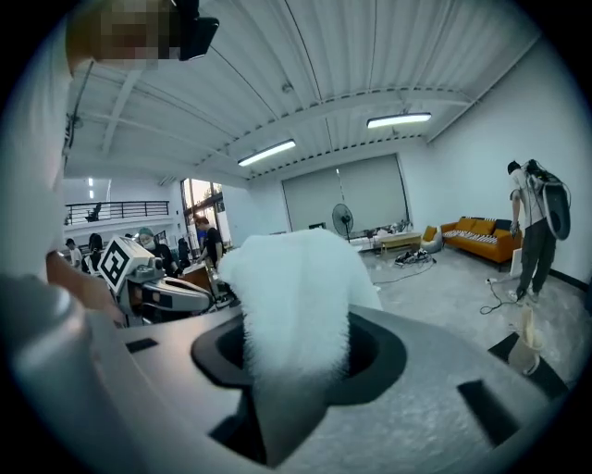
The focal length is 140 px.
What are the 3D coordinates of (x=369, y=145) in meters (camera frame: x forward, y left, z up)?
(3.171, -1.932, 2.330)

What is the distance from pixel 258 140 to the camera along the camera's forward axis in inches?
83.59

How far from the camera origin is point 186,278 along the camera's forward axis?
193.7 cm

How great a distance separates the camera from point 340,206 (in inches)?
129.22

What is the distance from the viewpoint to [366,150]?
3.224 meters

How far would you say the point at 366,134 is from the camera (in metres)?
2.685

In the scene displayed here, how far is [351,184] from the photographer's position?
3.687 metres

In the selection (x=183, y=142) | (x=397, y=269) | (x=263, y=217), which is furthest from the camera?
(x=263, y=217)

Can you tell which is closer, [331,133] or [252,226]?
[331,133]

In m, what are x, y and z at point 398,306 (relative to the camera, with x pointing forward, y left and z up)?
(1.334, -1.196, -0.895)

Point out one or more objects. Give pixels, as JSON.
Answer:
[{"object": "towel", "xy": [293, 279]}]

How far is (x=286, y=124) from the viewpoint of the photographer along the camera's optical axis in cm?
185.8

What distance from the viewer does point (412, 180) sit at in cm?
294.9

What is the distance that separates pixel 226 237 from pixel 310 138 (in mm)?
4807

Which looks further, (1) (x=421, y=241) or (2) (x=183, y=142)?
(1) (x=421, y=241)

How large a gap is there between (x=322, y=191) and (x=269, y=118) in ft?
8.281

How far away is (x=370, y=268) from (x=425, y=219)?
2.186 metres

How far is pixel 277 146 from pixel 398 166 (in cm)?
333.1
